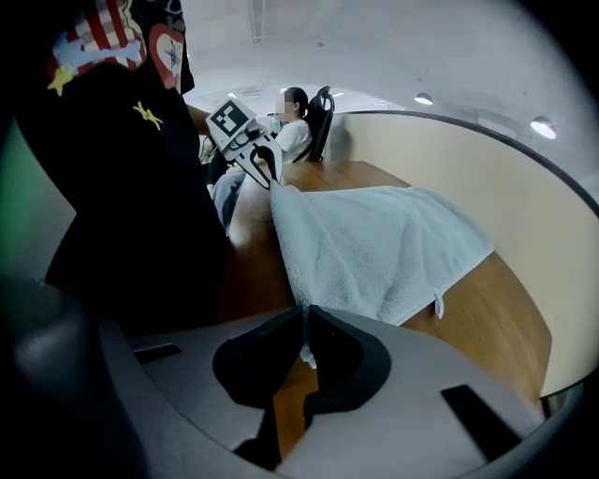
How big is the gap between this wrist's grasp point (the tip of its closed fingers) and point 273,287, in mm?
70

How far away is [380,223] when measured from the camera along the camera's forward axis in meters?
0.236

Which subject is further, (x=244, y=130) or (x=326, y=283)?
(x=244, y=130)

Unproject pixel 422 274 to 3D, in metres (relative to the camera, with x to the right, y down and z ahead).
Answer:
(0.154, 0.048, 0.154)

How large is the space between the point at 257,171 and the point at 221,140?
97 mm

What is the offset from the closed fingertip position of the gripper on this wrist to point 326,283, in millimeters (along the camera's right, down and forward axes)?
(28, -5, 38)

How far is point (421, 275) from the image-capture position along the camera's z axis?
15.3cm

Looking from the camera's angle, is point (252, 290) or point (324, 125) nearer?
point (252, 290)

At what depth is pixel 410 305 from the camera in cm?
13.7

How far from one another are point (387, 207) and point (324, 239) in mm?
189

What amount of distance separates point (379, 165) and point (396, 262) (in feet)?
1.965

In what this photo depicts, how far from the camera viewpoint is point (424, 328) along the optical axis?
117mm

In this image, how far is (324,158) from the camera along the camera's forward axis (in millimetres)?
1143

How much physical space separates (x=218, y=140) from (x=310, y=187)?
0.259m

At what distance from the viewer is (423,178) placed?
1.263 feet

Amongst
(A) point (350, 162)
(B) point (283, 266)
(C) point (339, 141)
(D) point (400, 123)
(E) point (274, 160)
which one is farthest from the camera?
(C) point (339, 141)

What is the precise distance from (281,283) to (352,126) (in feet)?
3.102

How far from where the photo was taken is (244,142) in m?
0.239

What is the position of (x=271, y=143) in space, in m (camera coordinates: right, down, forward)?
(-0.075, -0.205, 0.266)

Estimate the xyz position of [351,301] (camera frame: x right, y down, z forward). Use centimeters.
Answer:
(4.6, 6.5, 13.5)

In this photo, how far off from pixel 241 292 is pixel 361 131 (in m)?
0.888

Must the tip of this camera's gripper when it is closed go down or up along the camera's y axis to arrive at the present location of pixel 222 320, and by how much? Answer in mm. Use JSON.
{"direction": "down", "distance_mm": 40}

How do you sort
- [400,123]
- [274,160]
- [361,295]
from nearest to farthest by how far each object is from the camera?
[361,295] → [274,160] → [400,123]

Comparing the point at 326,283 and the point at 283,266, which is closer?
the point at 326,283

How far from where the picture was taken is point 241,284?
0.550ft

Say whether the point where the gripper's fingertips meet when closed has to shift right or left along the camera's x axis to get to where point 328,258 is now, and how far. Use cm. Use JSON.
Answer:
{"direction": "right", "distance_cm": 3.3}

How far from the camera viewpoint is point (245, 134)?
0.227 m
